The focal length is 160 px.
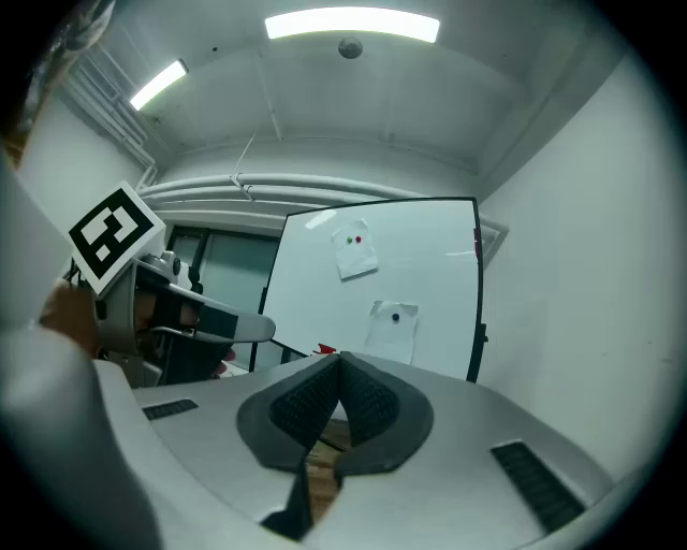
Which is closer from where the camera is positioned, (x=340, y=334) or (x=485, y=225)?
(x=340, y=334)

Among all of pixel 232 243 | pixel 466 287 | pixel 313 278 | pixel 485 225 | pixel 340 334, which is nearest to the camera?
pixel 466 287

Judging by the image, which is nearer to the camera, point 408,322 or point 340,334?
point 408,322

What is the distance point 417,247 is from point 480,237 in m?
0.281

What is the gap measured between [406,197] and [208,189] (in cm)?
209.2

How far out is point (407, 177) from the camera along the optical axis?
1.690 m

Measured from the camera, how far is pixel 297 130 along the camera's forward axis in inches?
68.83

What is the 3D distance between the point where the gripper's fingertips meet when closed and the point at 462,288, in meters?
0.649

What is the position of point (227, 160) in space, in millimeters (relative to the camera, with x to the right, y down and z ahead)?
(-1773, -1700, 1857)

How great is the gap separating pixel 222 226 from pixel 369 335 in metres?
2.313

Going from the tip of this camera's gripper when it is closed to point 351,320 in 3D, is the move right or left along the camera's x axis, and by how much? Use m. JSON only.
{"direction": "right", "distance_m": 0.043}

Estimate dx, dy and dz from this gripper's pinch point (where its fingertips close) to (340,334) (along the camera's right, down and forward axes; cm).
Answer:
(-0.6, 23.7, 61.8)

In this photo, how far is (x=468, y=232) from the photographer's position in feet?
1.924

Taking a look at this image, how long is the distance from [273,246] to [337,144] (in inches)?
62.43

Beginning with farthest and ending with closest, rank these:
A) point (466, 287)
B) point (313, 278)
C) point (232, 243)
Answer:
point (232, 243) → point (313, 278) → point (466, 287)

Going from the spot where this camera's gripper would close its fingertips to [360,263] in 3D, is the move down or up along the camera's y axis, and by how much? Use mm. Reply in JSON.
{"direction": "up", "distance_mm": 95}

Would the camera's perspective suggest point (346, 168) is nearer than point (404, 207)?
No

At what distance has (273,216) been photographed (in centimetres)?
173.2

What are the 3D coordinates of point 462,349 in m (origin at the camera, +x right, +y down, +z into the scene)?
(0.443, 0.289, 0.494)

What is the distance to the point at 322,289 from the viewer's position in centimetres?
83.4

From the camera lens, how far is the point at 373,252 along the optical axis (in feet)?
2.498

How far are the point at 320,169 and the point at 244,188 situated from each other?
0.915m

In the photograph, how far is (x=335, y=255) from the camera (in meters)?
0.857

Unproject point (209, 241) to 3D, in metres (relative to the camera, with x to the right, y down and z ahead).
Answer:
(-2.009, -0.469, 2.009)

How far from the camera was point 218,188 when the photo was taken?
1.421 meters

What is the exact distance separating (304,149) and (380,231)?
190.2 cm

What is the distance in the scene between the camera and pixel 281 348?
1.608 meters
